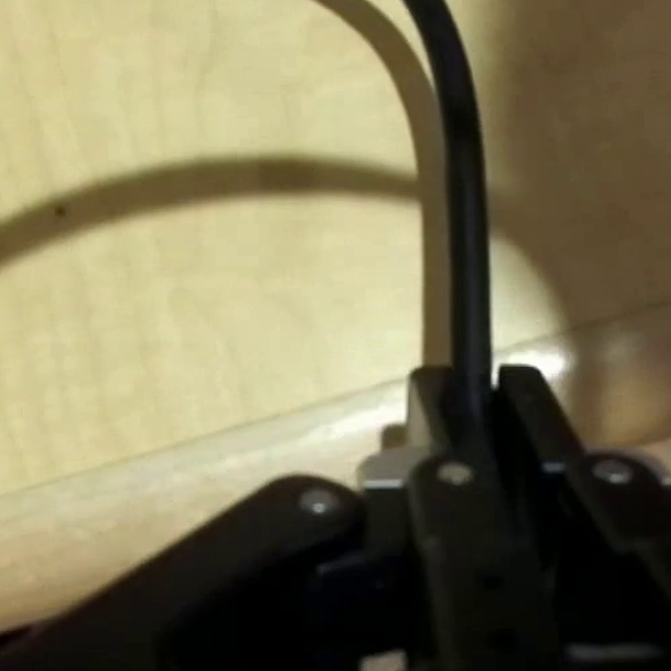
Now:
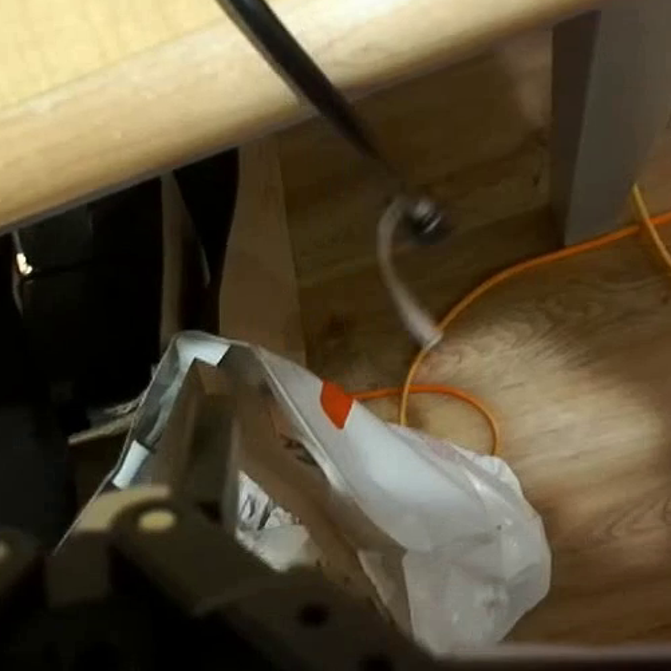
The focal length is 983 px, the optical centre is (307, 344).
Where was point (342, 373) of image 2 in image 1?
hidden
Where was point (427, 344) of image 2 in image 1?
hidden
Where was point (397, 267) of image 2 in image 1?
hidden
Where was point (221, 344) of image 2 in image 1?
out of view
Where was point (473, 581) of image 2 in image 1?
out of view
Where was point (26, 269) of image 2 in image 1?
out of view
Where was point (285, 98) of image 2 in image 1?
hidden
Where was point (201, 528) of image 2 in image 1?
on the gripper
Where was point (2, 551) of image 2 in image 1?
on the gripper
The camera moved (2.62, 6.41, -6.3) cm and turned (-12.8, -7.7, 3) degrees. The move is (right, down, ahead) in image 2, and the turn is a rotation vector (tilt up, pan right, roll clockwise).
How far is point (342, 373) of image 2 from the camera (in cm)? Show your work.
Same point in image 1: hidden, so can't triangulate
Estimated depth ≈ 106.5 cm
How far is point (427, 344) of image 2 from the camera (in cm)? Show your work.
Same point in image 1: hidden, so can't triangulate
Estimated depth ≈ 104.5 cm
